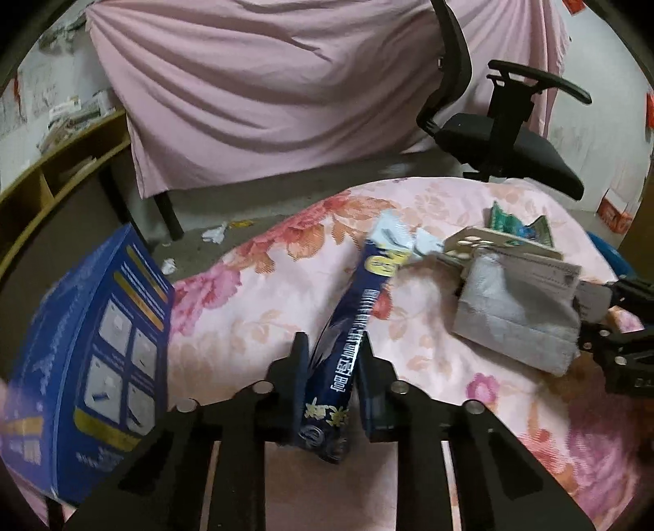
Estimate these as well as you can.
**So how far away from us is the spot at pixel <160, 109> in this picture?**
approx. 59.9 cm

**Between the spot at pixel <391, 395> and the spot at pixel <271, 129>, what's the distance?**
approx. 90.0 cm

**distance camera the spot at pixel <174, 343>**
approx. 14.3 cm

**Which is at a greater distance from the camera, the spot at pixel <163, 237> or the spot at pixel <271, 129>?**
the spot at pixel <163, 237>

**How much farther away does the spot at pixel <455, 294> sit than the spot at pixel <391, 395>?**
approx. 8.0 cm

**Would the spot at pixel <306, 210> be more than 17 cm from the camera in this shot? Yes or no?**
yes

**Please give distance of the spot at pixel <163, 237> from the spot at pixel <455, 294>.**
approx. 135.2 cm

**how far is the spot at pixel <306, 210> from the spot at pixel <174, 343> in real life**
approx. 16.4 cm

